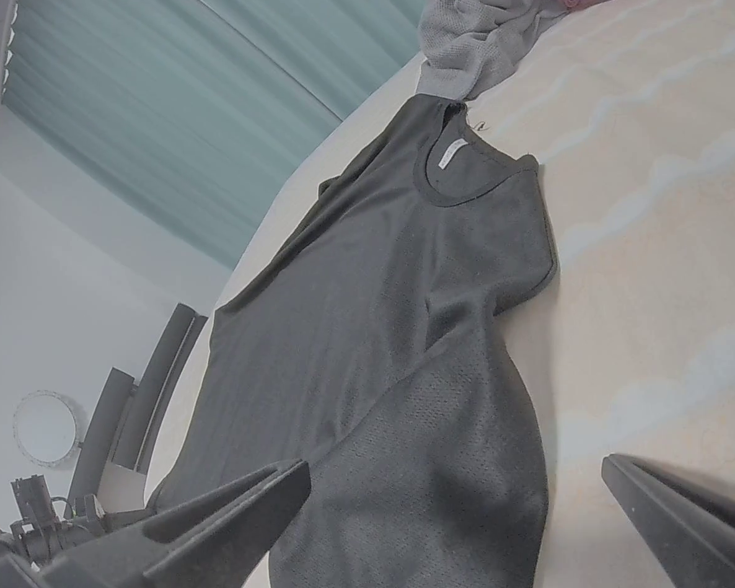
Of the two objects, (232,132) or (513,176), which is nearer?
(513,176)

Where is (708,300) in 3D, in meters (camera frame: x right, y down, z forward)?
(0.102, 0.001, 0.063)

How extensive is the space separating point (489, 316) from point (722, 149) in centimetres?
12.7

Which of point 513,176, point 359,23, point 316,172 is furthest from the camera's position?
point 359,23

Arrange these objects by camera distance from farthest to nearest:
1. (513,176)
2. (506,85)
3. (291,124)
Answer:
(291,124) → (506,85) → (513,176)

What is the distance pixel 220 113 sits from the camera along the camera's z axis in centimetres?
168.9

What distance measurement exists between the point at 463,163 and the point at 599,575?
0.821ft

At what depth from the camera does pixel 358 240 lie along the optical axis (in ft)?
1.019

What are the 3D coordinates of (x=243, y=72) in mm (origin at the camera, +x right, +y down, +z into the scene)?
(-696, -1132, 1492)

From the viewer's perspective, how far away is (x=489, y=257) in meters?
0.151

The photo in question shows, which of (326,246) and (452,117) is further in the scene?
(326,246)

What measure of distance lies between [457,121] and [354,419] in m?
0.279

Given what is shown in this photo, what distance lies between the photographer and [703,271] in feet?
0.221

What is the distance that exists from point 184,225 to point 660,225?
283.3cm

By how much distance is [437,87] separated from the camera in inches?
13.31

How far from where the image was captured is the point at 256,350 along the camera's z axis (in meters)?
0.383

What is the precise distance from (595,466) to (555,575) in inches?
1.39

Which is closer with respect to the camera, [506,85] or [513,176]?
[513,176]

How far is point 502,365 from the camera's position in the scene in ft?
0.346

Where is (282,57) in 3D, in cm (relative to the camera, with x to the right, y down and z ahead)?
(-47.6, -115.1, 140.8)

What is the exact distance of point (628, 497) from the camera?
0.174 ft

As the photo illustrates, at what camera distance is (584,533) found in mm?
63

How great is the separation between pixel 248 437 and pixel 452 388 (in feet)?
0.785
